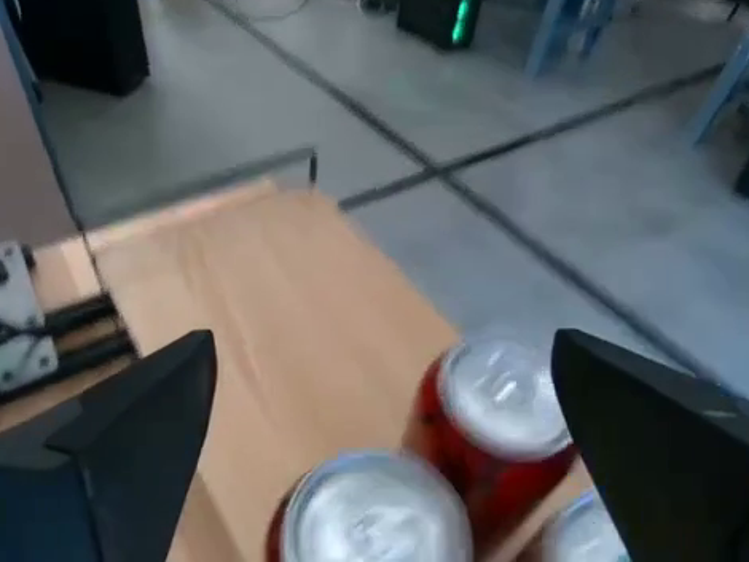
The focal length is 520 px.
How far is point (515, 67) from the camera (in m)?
3.006
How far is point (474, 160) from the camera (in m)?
2.297
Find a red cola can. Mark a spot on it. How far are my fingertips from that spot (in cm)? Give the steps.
Where the fingertips would meet: at (384, 363), depth ≈ 10.9 cm
Red cola can: at (488, 429), depth ≈ 17.4 cm
Ahead = object depth − fingertip depth = 17.4 − 10.9 = 6.5 cm
Right of the fingertips ≈ 4.2 cm
Down from the fingertips ≈ 3.3 cm
Distance = √(ahead² + right² + down²) = √(6.5² + 4.2² + 3.3²) = 8.4 cm
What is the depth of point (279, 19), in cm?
328.0
